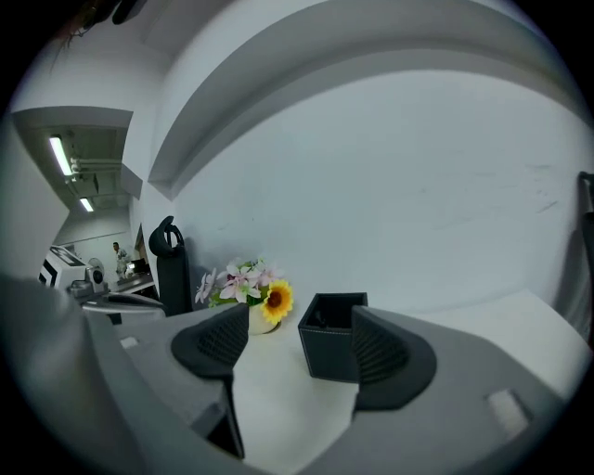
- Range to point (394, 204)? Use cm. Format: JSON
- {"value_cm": 24.3}
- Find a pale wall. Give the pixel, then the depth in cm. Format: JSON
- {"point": [371, 186], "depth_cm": 25.7}
